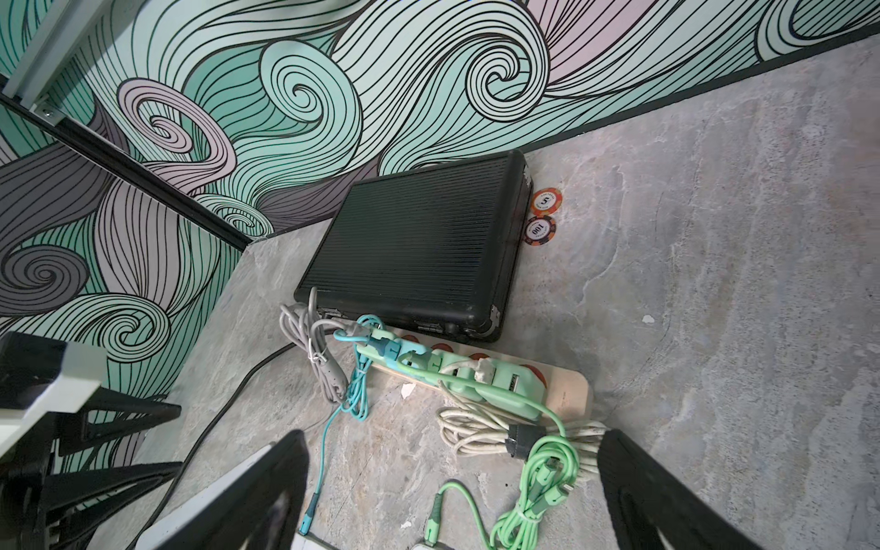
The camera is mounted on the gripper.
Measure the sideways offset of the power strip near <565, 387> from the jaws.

Right: 9.3 cm.

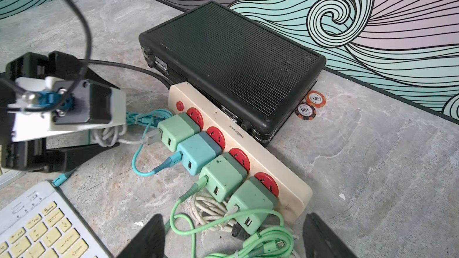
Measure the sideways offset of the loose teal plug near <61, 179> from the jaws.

Left: 22.3 cm.

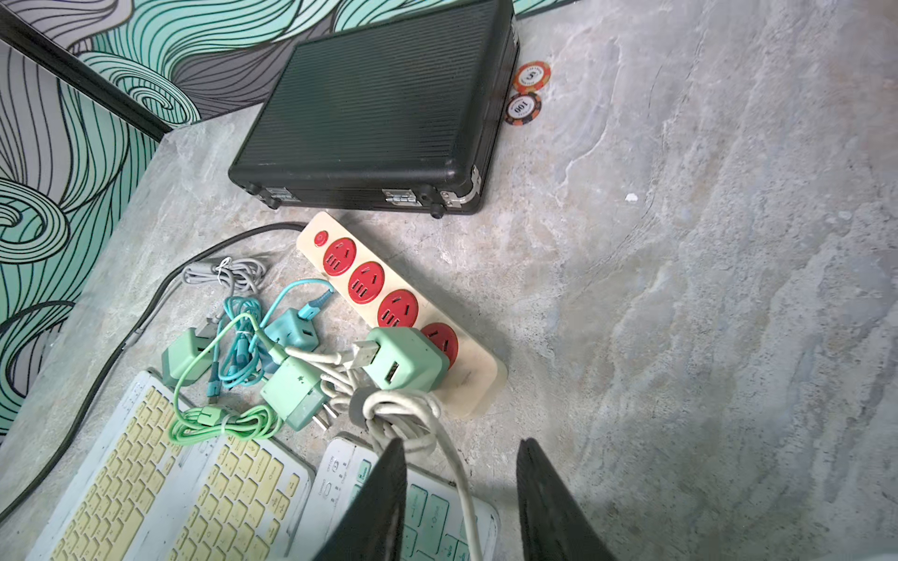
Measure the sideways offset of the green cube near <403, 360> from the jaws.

Left: 3.2 cm.

